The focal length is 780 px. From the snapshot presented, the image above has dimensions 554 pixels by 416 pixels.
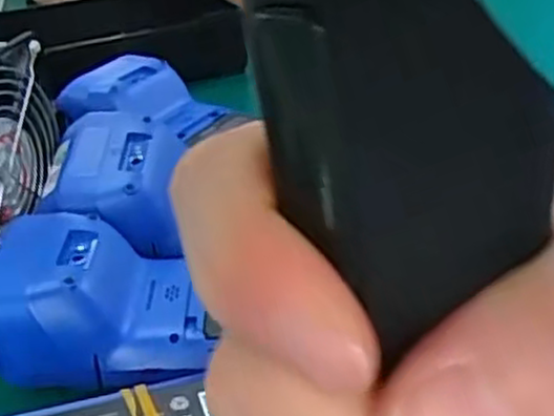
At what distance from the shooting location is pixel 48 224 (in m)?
0.367

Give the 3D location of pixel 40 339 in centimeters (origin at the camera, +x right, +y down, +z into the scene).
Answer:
(-9.9, 5.5, 32.3)

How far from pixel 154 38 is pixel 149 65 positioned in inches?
3.56

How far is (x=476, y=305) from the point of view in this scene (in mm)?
106

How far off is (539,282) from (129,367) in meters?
0.253

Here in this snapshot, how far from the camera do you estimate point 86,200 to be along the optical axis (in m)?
0.392

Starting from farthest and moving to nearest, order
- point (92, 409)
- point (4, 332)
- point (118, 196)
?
point (118, 196)
point (4, 332)
point (92, 409)

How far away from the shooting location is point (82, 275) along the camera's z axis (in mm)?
336

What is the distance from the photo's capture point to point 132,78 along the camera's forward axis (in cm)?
53.1

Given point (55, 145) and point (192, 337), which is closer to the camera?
point (192, 337)

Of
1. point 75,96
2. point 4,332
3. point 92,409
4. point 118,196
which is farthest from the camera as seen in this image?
point 75,96

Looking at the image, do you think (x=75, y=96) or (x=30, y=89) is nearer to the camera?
(x=30, y=89)

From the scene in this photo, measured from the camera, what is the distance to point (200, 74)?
0.651 m

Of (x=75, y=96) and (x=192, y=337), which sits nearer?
(x=192, y=337)

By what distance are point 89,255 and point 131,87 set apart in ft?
0.676

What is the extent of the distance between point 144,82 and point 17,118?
14.8 cm

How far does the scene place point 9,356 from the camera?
12.70 inches

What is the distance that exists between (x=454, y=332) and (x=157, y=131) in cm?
33.6

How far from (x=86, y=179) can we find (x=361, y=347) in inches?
12.54

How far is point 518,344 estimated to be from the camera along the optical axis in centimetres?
10.2

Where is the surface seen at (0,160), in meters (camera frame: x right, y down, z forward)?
(-0.141, -0.024, 0.388)

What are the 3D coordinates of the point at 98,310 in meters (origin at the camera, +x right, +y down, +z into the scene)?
(-0.076, 0.044, 0.329)

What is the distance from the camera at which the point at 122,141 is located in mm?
413
